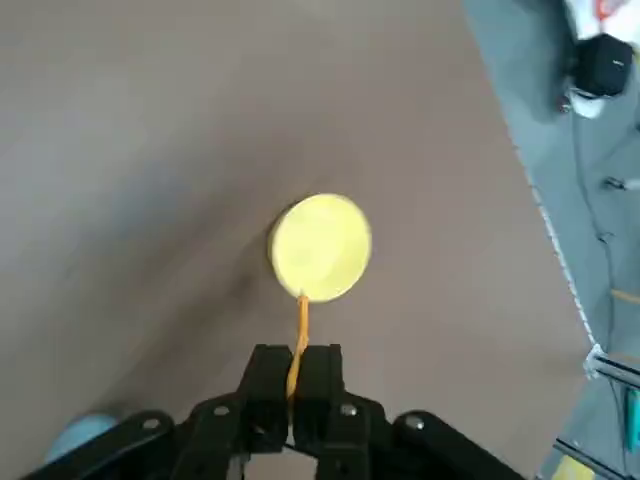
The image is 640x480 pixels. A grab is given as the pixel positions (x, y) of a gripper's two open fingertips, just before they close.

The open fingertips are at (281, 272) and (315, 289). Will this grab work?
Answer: No

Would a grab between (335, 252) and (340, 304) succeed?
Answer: No

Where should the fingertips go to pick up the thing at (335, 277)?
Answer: [[294, 302], [307, 261]]

